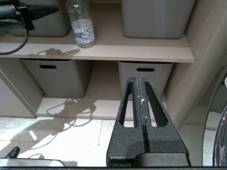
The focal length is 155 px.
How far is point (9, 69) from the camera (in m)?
0.64
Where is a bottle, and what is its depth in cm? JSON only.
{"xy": [80, 23], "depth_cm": 49.5}
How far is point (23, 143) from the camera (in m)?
0.78
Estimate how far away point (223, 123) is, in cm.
35.2
